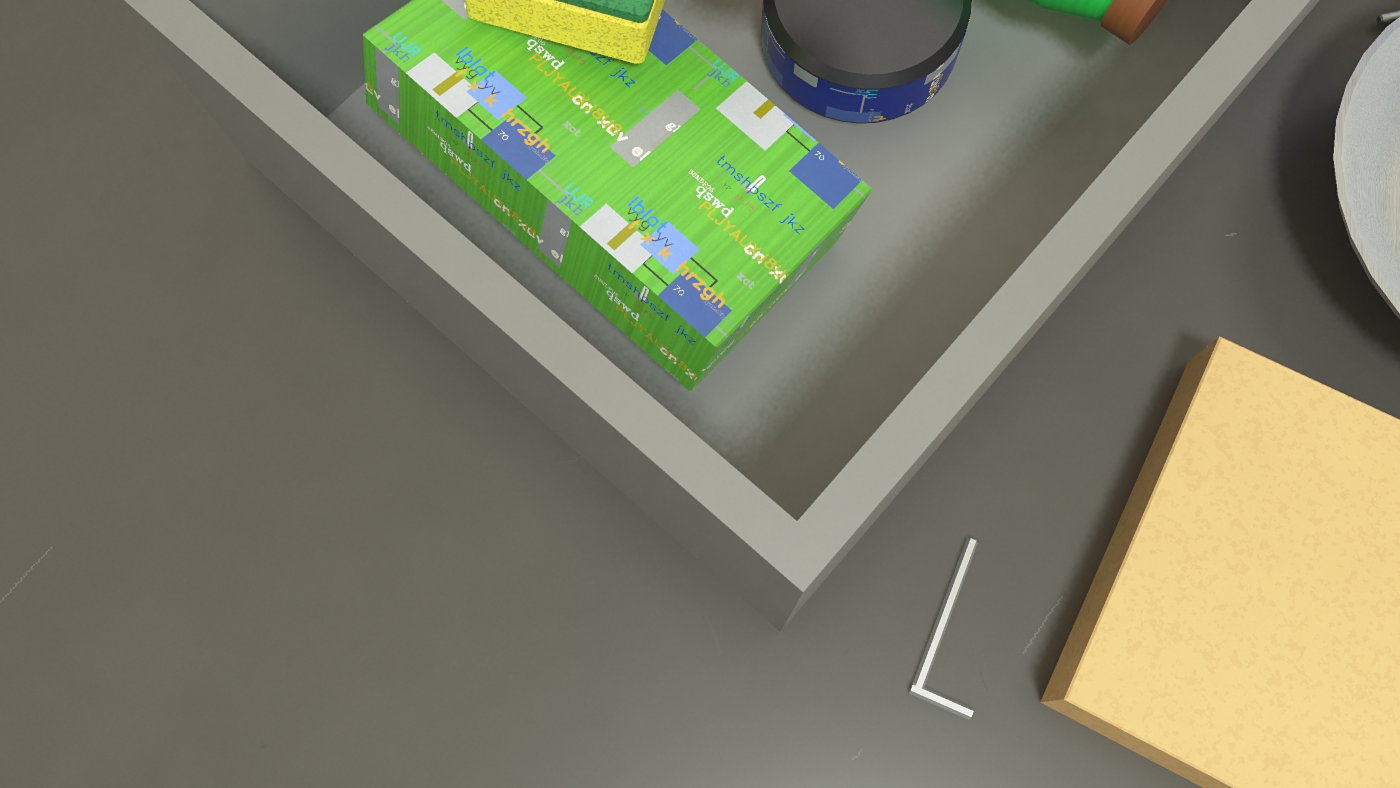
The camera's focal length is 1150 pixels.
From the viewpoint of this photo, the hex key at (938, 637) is 0.427 metres away.
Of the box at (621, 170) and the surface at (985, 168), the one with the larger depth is the surface at (985, 168).
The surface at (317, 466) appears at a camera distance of 0.453 metres.
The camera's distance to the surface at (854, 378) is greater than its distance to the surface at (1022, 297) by 0.116 metres.
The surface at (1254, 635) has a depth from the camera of 0.399 metres.
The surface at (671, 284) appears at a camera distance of 0.401 metres.
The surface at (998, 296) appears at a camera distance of 0.342 metres.
